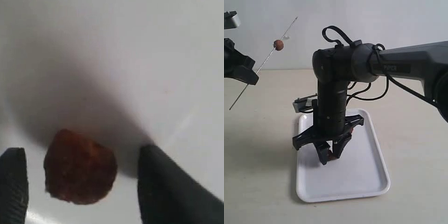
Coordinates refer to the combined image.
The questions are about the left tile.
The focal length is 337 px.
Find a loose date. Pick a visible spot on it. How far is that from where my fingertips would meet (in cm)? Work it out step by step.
Where the fingertips would meet: pixel (84, 172), depth: about 12.0 cm
Loose date: pixel (81, 166), depth: about 10.7 cm
Forward = object depth - fingertip depth = 10.7 - 12.0 = -1.3 cm
Right of the fingertips: about -0.1 cm
Down from the fingertips: about -0.6 cm
Distance = sqrt(forward^2 + right^2 + down^2) = sqrt((-1.3)^2 + (-0.1)^2 + (-0.6)^2) = 1.4 cm
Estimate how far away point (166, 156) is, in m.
0.107
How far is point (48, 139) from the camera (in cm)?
12.6
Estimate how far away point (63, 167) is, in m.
0.108
